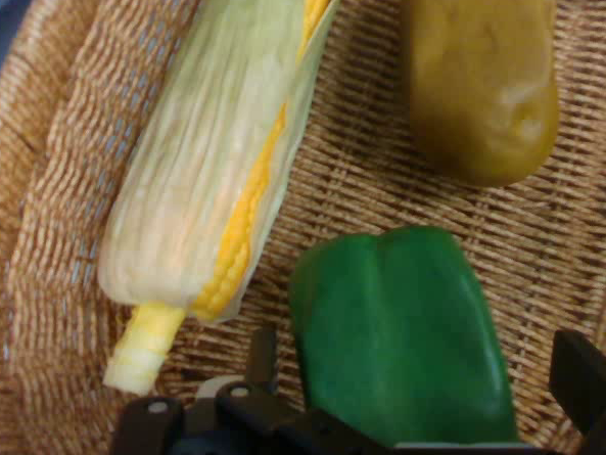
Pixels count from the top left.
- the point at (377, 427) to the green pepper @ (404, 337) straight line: 2.7 cm
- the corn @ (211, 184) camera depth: 21.0 cm
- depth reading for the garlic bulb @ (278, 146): garlic bulb not visible
